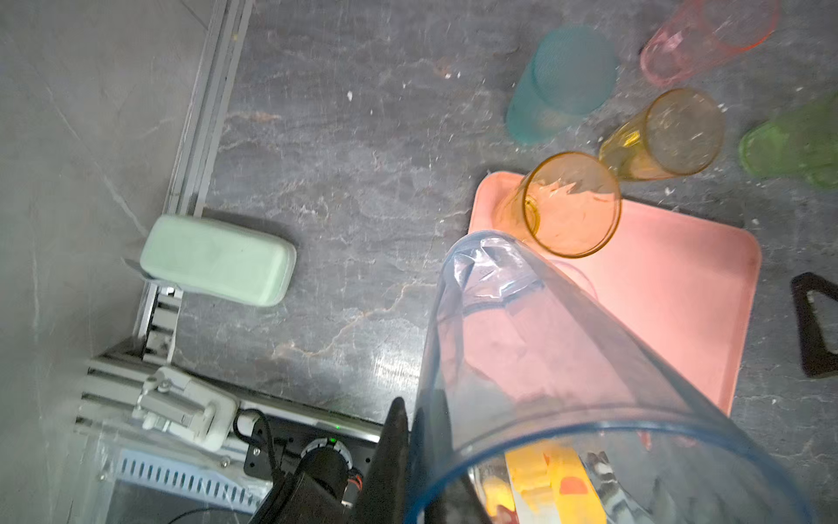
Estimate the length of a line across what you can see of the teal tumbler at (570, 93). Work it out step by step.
Actual size ≈ 7.3 cm
Edges: (525, 68), (595, 108)
Apparent size = √((595 − 525)² + (108 − 68)²) = 81 px
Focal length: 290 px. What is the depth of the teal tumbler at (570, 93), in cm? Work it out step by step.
Depth = focal length × actual size ÷ apparent size = 290 × 7.3 ÷ 81 = 26.1 cm
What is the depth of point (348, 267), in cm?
38.0
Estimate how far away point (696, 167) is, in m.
0.300
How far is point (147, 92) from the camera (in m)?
0.359
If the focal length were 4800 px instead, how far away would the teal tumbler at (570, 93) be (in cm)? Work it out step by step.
Depth = focal length × actual size ÷ apparent size = 4800 × 7.3 ÷ 81 = 432.6 cm
